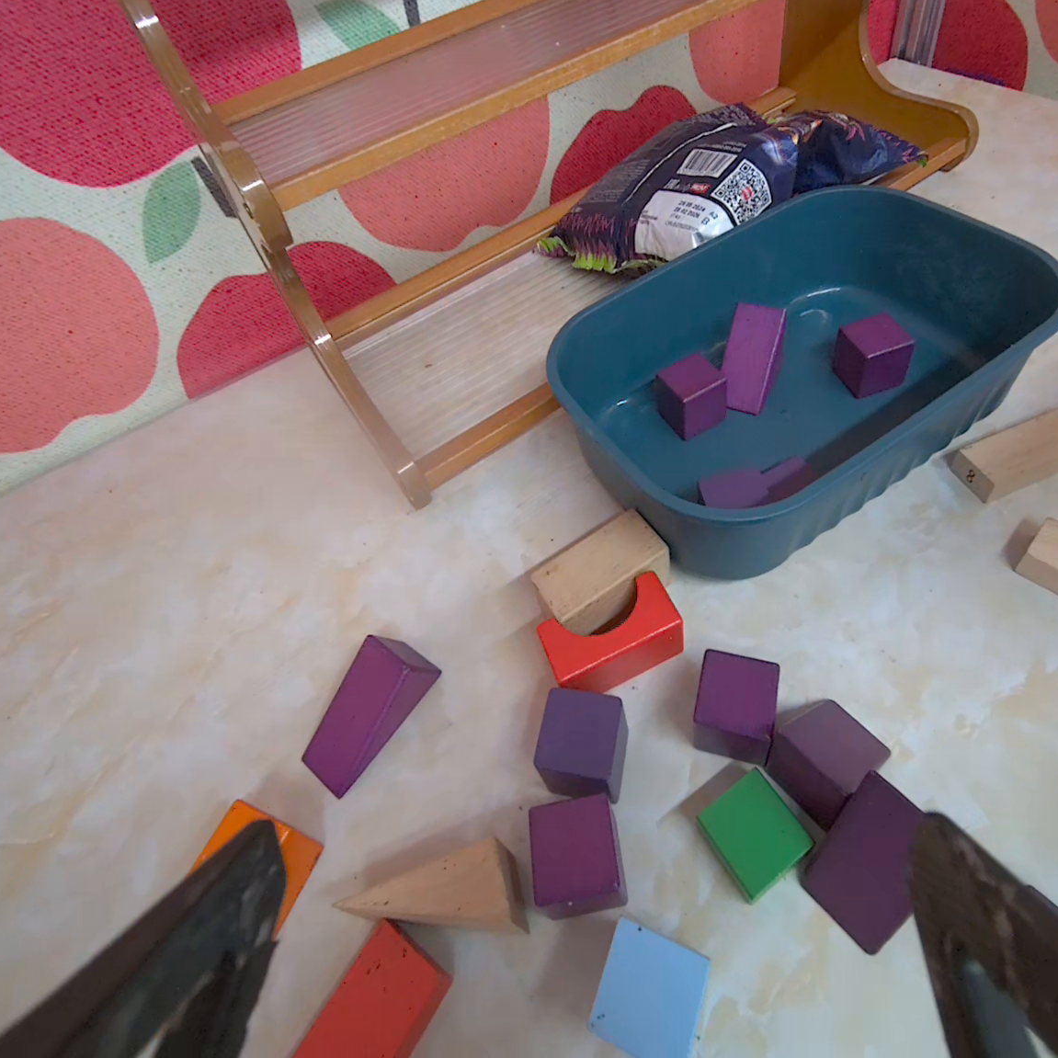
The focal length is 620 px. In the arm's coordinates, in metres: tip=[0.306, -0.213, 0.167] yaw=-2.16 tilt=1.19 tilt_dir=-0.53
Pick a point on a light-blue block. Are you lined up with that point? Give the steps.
Light-blue block: at (656, 975)
Spot straight below the gripper: (647, 954)
Offset right in the picture ≈ 0.003 m
Offset up in the picture ≈ -0.006 m
Picture right, in the arm's axes = (cos(yaw), sin(yaw)) = (cos(-2.16), sin(-2.16)) = (-0.556, -0.831)
Picture up, in the arm's axes = (-sin(yaw), cos(yaw)) = (0.831, -0.556)
Move = offset right × picture right + offset up × picture up = 0.003 × (-0.556, -0.831) + (-0.006) × (0.831, -0.556) = (-0.007, 0.001) m
Goal = tip + move = (0.306, -0.213) + (-0.007, 0.001) = (0.299, -0.212) m
Distance to move = √((-0.007)² + 0.001²) = 0.007 m
Lined up (within 0.02 m)? 0.007 < 0.02, so yes
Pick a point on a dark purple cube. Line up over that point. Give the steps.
Dark purple cube: at (870, 355)
Spot straight below the gripper: (647, 954)
Offset right in the picture ≈ 0.136 m
Offset up in the picture ≈ 0.245 m
Picture right, in the arm's axes = (cos(yaw), sin(yaw)) = (cos(-2.16), sin(-2.16)) = (-0.556, -0.831)
Picture up, in the arm's axes = (-sin(yaw), cos(yaw)) = (0.831, -0.556)
Move = offset right × picture right + offset up × picture up = 0.136 × (-0.556, -0.831) + 0.245 × (0.831, -0.556) = (0.128, -0.249) m
Goal = tip + move = (0.306, -0.213) + (0.128, -0.249) = (0.434, -0.462) m
Distance to move = √(0.128² + (-0.249)²) = 0.280 m
Lined up to begin with (within 0.02 m)? 0.280 ≥ 0.02, so no
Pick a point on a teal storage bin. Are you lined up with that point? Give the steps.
Teal storage bin: at (847, 255)
Spot straight below the gripper: (647, 954)
Offset right in the picture ≈ 0.148 m
Offset up in the picture ≈ 0.338 m
Picture right, in the arm's axes = (cos(yaw), sin(yaw)) = (cos(-2.16), sin(-2.16)) = (-0.556, -0.831)
Picture up, in the arm's axes = (-sin(yaw), cos(yaw)) = (0.831, -0.556)
Move = offset right × picture right + offset up × picture up = 0.148 × (-0.556, -0.831) + 0.338 × (0.831, -0.556) = (0.199, -0.311) m
Goal = tip + move = (0.306, -0.213) + (0.199, -0.311) = (0.505, -0.524) m
Distance to move = √(0.199² + (-0.311)²) = 0.369 m
Lined up (within 0.02 m)? 0.369 ≥ 0.02, so no
